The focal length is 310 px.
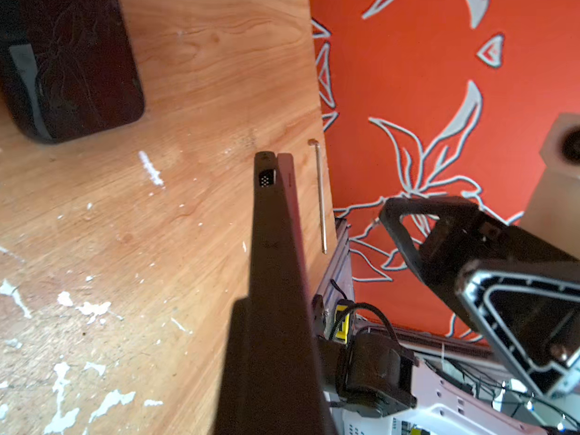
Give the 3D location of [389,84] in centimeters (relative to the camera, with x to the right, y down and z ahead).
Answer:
(17.5, -22.3, 55.7)

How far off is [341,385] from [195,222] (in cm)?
29.4

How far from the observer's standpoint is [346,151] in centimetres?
64.6

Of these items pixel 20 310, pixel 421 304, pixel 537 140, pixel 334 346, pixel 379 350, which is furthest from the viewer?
pixel 421 304

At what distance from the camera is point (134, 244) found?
0.209m

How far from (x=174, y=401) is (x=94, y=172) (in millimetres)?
178

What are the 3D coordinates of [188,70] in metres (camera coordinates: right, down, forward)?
(-0.083, -0.111, 0.244)

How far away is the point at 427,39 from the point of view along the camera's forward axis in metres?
0.505

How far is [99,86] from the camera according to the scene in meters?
0.170

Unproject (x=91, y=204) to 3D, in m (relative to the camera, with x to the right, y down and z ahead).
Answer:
(-0.117, -0.007, 0.179)

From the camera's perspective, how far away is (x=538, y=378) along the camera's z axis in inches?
6.74

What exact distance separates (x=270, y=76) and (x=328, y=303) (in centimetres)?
40.4

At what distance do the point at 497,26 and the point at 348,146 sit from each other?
0.936 ft

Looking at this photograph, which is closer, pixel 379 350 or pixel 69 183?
pixel 69 183

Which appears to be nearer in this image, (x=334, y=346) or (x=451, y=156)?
(x=334, y=346)

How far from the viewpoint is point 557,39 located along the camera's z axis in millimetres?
449

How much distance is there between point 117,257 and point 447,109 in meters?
0.547

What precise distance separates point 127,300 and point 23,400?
0.066 m

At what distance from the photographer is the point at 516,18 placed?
0.454 meters

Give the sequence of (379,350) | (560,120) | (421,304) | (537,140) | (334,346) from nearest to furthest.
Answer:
1. (560,120)
2. (379,350)
3. (334,346)
4. (537,140)
5. (421,304)

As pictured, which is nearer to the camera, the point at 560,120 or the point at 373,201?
the point at 560,120

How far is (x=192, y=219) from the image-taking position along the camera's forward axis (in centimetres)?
25.9

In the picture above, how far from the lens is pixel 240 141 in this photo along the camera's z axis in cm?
31.8
